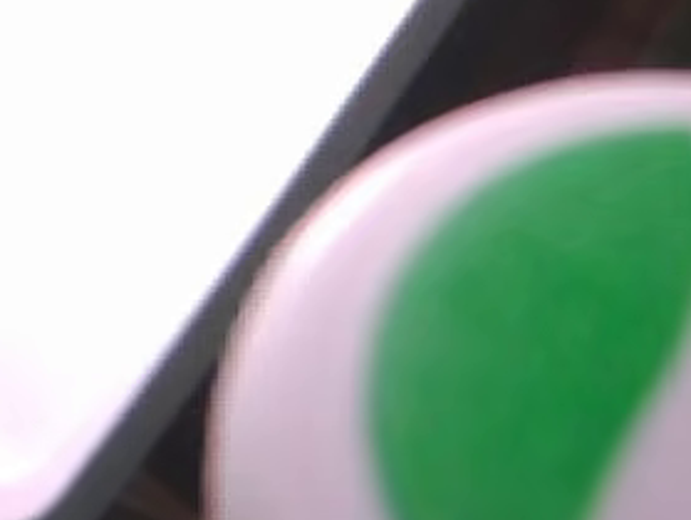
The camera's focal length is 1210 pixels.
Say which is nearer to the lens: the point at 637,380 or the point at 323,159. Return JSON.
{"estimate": "point at 637,380"}
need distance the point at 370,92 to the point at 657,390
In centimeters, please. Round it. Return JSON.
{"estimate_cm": 27}
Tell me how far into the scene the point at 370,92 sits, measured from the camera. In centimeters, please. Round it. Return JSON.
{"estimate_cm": 32}
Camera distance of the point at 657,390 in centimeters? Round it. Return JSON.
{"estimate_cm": 6}
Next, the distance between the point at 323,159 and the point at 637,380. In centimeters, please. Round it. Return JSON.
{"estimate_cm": 26}
